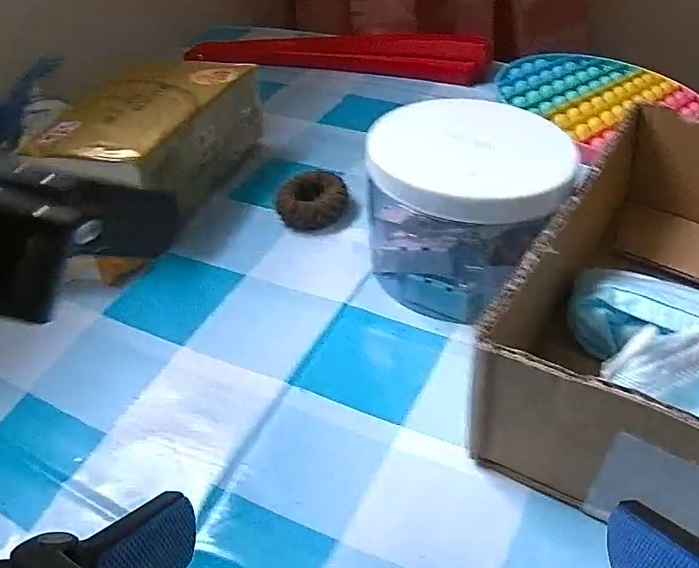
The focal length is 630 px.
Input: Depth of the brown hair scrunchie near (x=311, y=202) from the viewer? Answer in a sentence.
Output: The brown hair scrunchie near (x=311, y=202) appears at a camera distance of 14.0 in.
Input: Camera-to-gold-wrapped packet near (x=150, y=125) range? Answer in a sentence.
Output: In camera coordinates, the gold-wrapped packet near (x=150, y=125) has a depth of 13.5 in.
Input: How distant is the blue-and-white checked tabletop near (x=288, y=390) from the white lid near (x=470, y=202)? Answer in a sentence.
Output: The distance from the white lid near (x=470, y=202) to the blue-and-white checked tabletop near (x=288, y=390) is 4.3 in.
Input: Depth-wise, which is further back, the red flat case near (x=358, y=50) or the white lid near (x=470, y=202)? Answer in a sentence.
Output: In terms of distance to the camera, between the red flat case near (x=358, y=50) and the white lid near (x=470, y=202) the larger belongs to the red flat case.
